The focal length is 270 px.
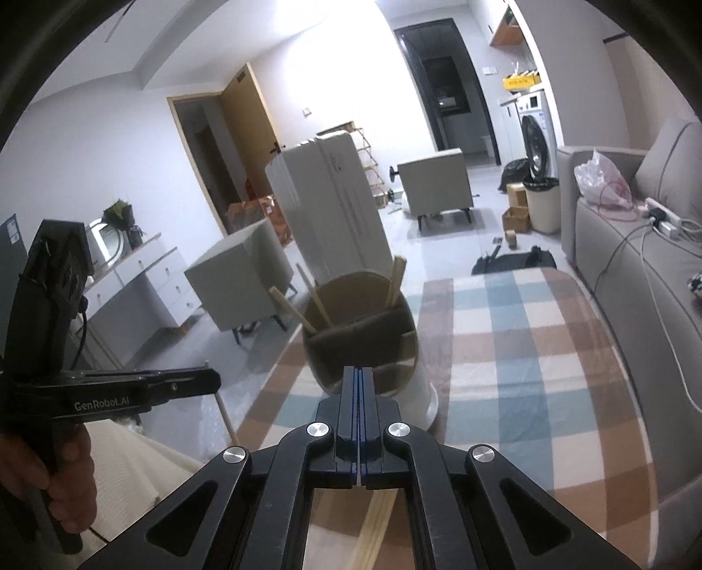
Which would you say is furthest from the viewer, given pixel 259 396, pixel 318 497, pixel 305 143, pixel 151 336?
pixel 151 336

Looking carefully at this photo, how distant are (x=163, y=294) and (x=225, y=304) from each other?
78.6 centimetres

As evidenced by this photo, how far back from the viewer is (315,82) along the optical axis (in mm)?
2131

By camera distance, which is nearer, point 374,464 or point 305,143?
point 374,464

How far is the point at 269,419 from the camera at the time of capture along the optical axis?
381 mm

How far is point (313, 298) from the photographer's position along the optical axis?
0.284 meters

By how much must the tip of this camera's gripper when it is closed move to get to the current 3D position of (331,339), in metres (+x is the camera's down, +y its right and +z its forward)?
(-0.002, -0.028, 0.143)

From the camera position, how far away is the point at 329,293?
0.286 metres

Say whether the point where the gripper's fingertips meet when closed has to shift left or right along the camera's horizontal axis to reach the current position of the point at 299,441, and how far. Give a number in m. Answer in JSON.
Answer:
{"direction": "left", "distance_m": 0.019}

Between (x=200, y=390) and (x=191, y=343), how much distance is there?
167.2 centimetres

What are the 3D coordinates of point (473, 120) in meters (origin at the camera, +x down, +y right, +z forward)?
(-2.734, 1.707, 3.063)

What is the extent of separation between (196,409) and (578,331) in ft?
4.198

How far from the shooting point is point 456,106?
299.8cm

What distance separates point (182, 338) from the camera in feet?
5.339

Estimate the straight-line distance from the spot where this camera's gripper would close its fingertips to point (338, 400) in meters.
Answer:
0.031

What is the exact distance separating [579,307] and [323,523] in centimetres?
48.8

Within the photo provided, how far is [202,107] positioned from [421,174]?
3228mm

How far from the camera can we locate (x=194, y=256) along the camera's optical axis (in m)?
2.119

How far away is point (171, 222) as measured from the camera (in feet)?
6.156

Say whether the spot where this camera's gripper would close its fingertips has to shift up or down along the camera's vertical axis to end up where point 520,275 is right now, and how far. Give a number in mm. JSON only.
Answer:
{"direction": "up", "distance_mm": 96}

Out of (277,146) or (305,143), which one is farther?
(277,146)

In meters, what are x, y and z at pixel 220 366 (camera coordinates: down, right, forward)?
(0.303, -0.675, 1.177)

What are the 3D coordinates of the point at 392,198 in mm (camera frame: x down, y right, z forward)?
(-1097, 349, 2623)

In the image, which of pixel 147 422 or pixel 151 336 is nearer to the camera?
pixel 147 422

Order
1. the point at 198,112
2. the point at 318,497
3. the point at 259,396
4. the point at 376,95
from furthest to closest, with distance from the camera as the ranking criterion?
the point at 198,112 → the point at 376,95 → the point at 259,396 → the point at 318,497

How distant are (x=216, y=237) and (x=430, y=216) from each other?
2.021 meters

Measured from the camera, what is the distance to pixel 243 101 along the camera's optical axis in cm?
210.0
